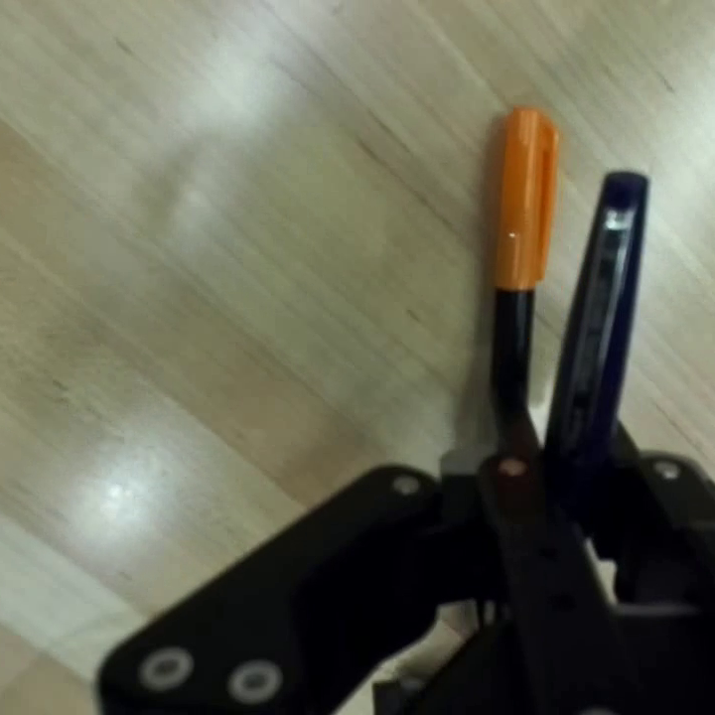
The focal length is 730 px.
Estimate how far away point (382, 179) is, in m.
0.172
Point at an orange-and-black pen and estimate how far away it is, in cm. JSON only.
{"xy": [530, 130], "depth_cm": 16.4}
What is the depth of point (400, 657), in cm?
20.5
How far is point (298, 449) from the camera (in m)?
0.187
